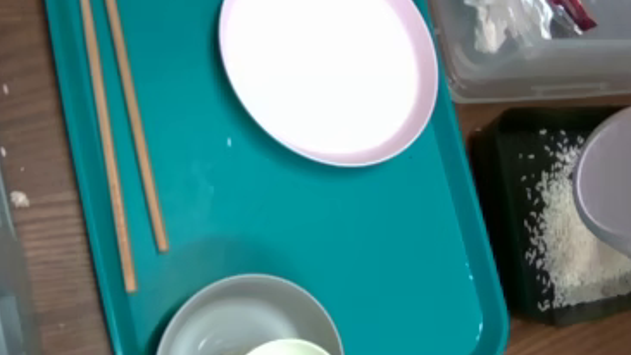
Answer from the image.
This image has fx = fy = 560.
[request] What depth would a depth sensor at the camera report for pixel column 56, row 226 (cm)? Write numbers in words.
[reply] Thirty-six centimetres
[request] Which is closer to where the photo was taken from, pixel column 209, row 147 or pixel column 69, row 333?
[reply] Pixel column 69, row 333
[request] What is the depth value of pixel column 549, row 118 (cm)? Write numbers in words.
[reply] Fifty-one centimetres
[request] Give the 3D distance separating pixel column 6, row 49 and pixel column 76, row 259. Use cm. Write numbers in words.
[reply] Fifteen centimetres
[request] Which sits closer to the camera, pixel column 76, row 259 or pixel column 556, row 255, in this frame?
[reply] Pixel column 76, row 259
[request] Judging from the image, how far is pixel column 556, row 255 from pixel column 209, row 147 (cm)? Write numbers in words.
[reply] Thirty-three centimetres
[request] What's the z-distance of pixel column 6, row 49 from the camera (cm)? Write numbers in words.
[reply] Thirty-eight centimetres
